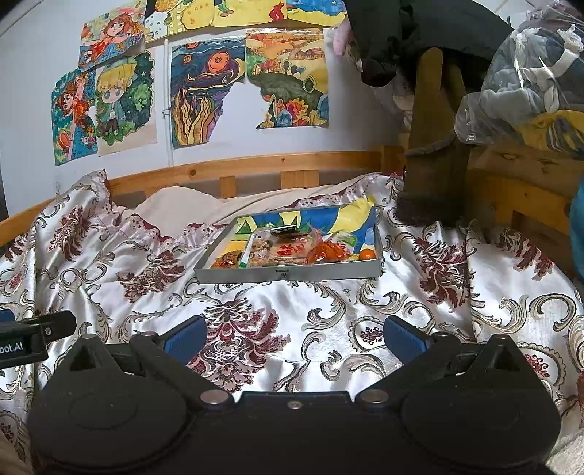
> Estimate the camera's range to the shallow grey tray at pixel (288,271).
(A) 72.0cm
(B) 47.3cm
(B)
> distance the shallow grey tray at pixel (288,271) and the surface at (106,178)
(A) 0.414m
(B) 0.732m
(B)
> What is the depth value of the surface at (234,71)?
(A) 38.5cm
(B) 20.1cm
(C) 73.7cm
(C)
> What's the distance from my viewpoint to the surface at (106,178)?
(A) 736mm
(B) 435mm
(A)
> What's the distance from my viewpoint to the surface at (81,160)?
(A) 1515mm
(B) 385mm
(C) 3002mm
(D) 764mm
(D)
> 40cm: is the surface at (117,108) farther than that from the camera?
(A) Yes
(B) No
(A)
